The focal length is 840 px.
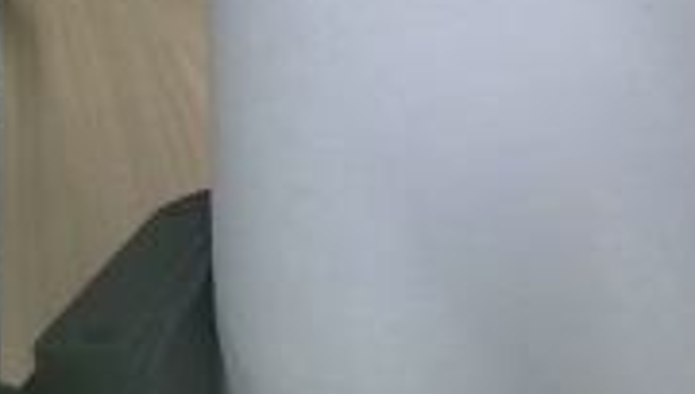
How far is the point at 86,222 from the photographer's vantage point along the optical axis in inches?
9.51

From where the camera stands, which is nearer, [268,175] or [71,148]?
[268,175]

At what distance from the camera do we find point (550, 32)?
1.96 inches

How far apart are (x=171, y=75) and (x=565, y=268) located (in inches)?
9.39

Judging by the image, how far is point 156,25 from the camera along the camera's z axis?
292mm

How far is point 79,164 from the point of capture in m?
0.257

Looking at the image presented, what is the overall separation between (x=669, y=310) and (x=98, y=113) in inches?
9.51

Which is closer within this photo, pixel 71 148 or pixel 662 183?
pixel 662 183

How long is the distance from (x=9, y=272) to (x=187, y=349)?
0.187 metres

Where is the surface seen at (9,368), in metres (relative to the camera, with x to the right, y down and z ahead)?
(-0.082, 0.042, 0.216)

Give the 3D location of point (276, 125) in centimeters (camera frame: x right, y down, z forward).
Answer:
(-0.5, -0.5, 5.7)

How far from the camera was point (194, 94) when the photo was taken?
0.266 meters

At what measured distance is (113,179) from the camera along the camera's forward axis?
0.250 meters

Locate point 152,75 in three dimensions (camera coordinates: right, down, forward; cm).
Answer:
(-6.1, -3.9, 27.6)

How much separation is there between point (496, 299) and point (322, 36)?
0.066 feet

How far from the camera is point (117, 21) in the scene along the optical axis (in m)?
0.296

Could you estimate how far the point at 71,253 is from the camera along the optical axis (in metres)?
0.235

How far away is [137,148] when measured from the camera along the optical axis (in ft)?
0.840

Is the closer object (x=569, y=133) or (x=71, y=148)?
(x=569, y=133)
